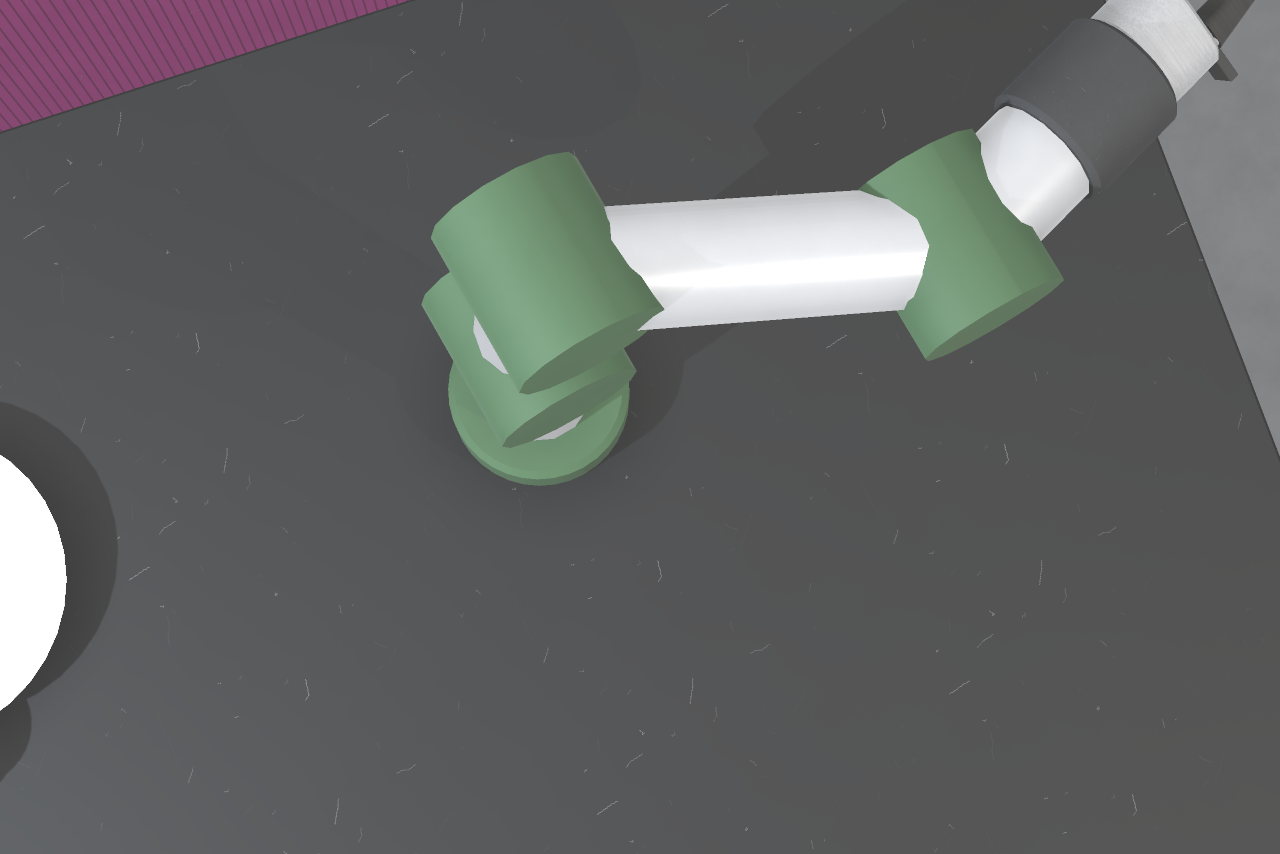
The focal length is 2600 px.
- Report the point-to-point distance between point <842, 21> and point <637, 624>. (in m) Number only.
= 0.39
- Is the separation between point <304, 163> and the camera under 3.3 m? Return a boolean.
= true
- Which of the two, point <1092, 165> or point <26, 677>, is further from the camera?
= point <26, 677>
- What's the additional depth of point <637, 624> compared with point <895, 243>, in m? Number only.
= 0.26
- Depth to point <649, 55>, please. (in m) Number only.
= 1.60
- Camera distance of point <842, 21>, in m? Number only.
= 1.60
